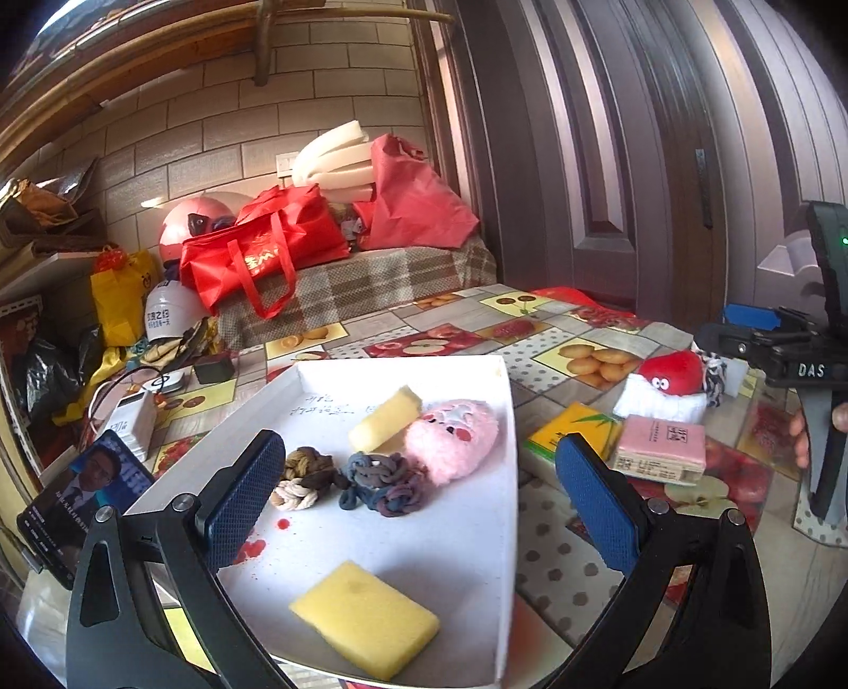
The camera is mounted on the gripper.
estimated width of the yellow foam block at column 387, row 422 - 2.4 centimetres
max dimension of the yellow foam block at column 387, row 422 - 6.2 centimetres
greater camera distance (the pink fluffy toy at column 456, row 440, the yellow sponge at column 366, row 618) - the pink fluffy toy
